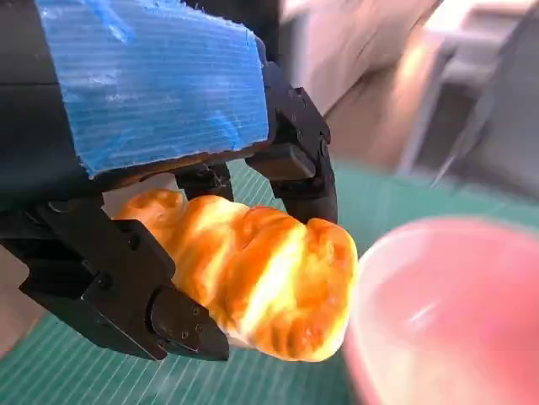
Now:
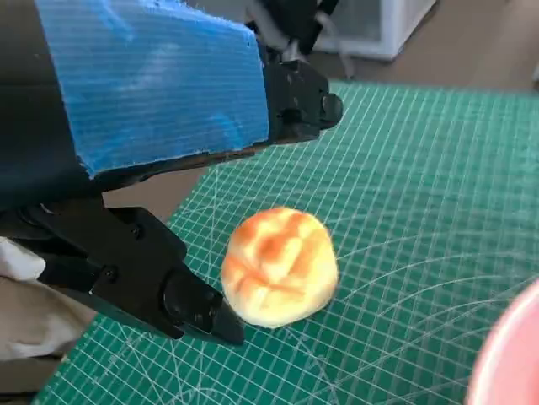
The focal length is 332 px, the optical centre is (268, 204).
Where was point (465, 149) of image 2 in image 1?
[340, 202]
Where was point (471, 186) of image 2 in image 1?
[342, 222]
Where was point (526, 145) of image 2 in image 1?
[372, 203]
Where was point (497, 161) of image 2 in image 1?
[357, 210]
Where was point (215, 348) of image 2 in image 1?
hidden
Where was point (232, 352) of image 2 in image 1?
hidden
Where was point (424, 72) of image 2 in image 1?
hidden
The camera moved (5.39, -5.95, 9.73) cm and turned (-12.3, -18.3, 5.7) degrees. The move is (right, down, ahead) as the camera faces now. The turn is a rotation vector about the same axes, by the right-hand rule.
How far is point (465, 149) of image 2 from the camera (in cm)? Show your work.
Match in image 1: (340, 202)
Lens distortion: small
Without the rotation = (340, 202) rotated by (12.3, 18.3, -5.7) degrees = (464, 109)
Disparity in y = 109 - 149 = -40 px
Pixels from centre = 109 - 204 = -95 px
Depth = (focal length * move down - pixels from centre * move ahead) / disparity = (332 * (-5.95) - (-95) * 9.73) / (-40) = (-1975.4 - (-924.35)) / (-40) = -1051.05 / (-40) = 26.3 cm
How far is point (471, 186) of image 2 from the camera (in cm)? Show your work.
Match in image 1: (342, 222)
Lens distortion: small
Without the rotation = (342, 222) rotated by (12.3, 18.3, -5.7) degrees = (467, 133)
Disparity in y = 133 - 186 = -53 px
Pixels from centre = 133 - 204 = -71 px
Depth = (focal length * move down - pixels from centre * move ahead) / disparity = (332 * (-5.95) - (-71) * 9.73) / (-53) = (-1975.4 - (-690.83)) / (-53) = -1284.57 / (-53) = 24.2 cm
